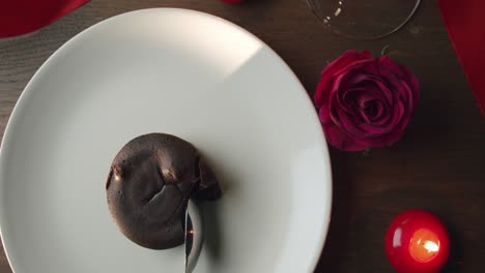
The real width of the red rose at pixel (365, 100) is roughly 6.6 centimetres.
In the real world, the longest dimension of the rose petal at pixel (336, 71) is about 4.5 centimetres.
Edge to edge, the dark chocolate dessert at pixel (157, 188) spans 7.4 centimetres.
